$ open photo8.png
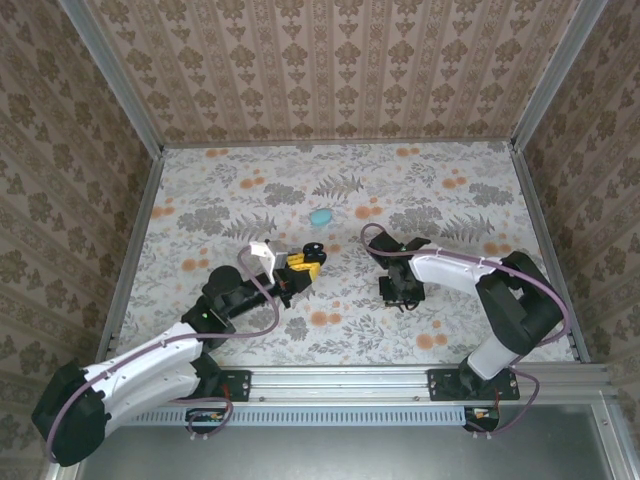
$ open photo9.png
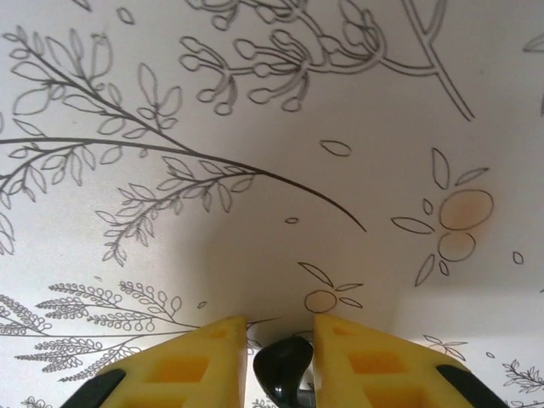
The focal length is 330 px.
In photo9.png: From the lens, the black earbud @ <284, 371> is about 9.0 cm away.
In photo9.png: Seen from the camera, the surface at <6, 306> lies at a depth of 8.8 cm.
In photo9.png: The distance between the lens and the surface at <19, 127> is 6.9 cm.
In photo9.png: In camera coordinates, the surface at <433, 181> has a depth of 7.5 cm.
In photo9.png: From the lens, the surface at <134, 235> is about 8.0 cm away.
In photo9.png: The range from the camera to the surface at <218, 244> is 8.1 cm.
